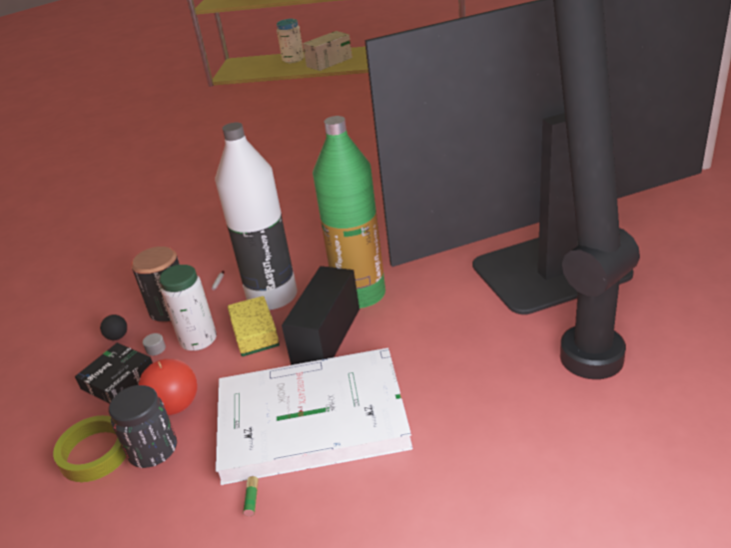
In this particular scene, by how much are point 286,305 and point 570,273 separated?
487mm

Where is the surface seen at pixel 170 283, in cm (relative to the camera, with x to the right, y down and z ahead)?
(-28.8, 1.5, 105.4)

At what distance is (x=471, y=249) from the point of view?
1272 mm

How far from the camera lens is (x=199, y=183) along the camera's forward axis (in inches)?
62.97

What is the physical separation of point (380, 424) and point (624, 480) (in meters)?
0.30

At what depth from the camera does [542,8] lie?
0.93 metres

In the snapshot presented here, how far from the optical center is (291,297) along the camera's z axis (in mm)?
1205

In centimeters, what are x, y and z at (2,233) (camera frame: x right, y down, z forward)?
(-77.3, -8.7, 151.5)

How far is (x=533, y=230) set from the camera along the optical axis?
1298 mm

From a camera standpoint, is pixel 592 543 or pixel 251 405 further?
pixel 251 405

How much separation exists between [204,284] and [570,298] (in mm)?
626

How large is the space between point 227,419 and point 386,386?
0.723 ft

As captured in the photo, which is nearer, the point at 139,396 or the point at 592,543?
the point at 592,543

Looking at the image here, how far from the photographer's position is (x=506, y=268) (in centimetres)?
119.8

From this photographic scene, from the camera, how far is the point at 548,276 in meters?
1.16

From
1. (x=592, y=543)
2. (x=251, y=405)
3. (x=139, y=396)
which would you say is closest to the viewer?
(x=592, y=543)

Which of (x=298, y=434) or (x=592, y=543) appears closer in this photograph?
(x=592, y=543)

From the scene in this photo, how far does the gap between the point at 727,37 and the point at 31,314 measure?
131.1 centimetres

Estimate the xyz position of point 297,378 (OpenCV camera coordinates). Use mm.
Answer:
(-97, 148, 1014)

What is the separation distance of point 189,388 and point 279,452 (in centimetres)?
17.4

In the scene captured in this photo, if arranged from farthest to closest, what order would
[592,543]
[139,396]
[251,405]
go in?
[251,405] > [139,396] > [592,543]

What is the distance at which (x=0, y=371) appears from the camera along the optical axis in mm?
1141

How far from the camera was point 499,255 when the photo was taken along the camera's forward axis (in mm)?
1230
